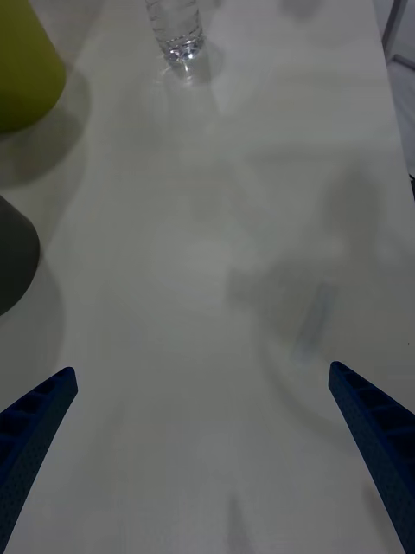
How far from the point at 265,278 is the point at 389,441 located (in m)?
0.255

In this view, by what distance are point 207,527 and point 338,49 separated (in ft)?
1.831

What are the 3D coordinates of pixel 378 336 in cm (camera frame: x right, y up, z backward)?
(15.9, -5.3, -31.3)

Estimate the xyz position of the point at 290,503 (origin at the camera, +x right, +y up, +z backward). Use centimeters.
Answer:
(7.1, -19.0, -28.4)

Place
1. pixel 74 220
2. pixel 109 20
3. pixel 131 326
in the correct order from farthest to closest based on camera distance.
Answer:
pixel 109 20 → pixel 74 220 → pixel 131 326

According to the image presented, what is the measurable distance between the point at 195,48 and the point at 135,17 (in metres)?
0.166

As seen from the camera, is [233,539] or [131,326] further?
[131,326]

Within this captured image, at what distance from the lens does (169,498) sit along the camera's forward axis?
30.6 cm

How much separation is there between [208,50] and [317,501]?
548 mm

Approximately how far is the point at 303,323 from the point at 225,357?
0.084 m

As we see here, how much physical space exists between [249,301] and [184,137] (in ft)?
0.759

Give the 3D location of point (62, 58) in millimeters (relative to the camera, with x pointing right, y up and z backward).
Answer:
(-230, 353, -540)

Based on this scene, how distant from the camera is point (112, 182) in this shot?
1.424 ft

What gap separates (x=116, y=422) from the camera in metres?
0.337

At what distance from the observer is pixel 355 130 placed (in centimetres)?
38.9

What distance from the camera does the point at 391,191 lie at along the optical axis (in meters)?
0.355

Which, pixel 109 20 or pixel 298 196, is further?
pixel 109 20

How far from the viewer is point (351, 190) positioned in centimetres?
36.4

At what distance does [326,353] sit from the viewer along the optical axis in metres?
0.318

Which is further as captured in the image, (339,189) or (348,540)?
(339,189)

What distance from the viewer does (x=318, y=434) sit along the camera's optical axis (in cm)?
29.8

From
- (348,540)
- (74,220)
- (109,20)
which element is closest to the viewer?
(348,540)

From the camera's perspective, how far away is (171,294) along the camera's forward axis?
0.368m
